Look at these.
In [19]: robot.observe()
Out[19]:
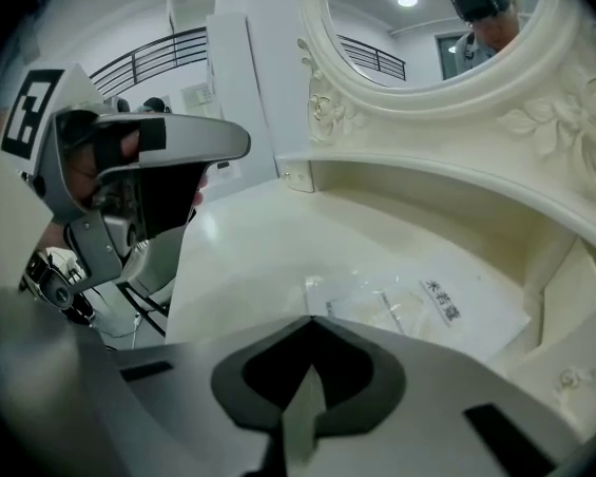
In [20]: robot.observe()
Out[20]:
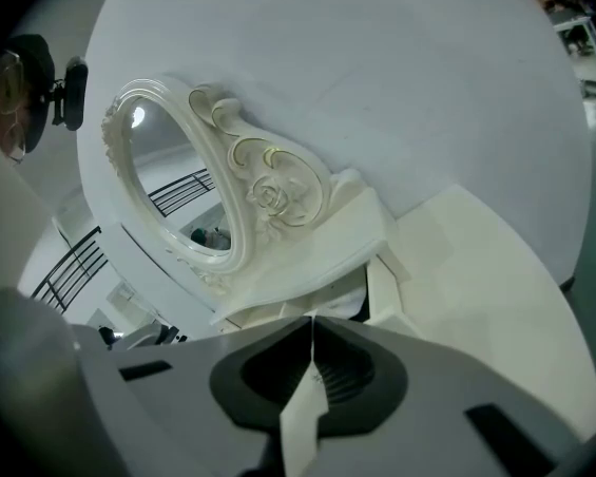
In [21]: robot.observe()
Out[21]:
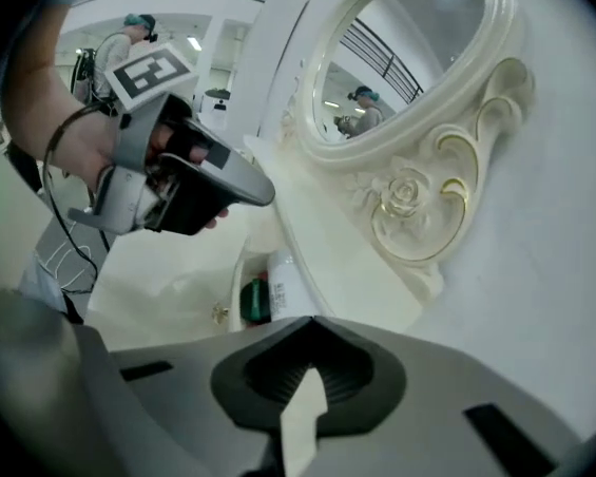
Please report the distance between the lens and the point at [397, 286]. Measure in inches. About 7.3 inches
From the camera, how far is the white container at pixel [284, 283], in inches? About 6.5 inches
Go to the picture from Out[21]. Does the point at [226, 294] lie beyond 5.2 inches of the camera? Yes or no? Yes
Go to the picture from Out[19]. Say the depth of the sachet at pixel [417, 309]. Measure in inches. About 3.7 inches
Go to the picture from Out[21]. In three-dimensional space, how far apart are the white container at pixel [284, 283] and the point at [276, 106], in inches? About 39.1 inches
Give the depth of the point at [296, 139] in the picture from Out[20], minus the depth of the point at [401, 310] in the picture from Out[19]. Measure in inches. 5.1 inches
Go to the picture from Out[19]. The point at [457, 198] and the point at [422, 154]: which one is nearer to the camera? The point at [457, 198]
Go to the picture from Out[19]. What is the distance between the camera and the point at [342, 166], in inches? About 13.3 inches
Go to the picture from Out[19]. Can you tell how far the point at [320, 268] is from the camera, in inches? About 6.1 inches
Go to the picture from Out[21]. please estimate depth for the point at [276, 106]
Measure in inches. About 29.3 inches
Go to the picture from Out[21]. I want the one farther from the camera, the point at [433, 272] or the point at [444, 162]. The point at [433, 272]
